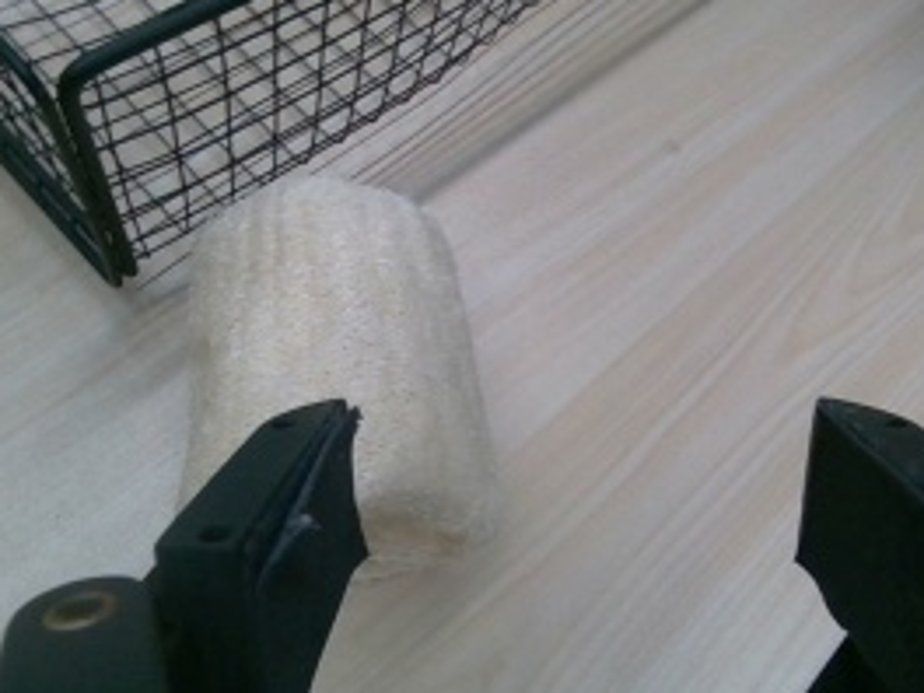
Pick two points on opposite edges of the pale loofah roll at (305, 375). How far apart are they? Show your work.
Physical size ≈ 5.7 cm
Endpoints: (195, 371), (478, 383)
Size in the image = √((478 - 195)² + (383 - 371)²) = 283 px
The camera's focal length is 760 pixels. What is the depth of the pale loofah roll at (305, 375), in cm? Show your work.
Distance from the camera = focal length × physical size / size in the image = 760 × 5.7 / 283 = 15.3 cm
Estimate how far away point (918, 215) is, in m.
0.29
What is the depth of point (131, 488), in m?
0.18
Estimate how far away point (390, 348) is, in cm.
14.7
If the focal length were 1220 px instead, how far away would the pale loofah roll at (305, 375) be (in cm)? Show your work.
Distance from the camera = focal length × physical size / size in the image = 1220 × 5.7 / 283 = 24.6 cm
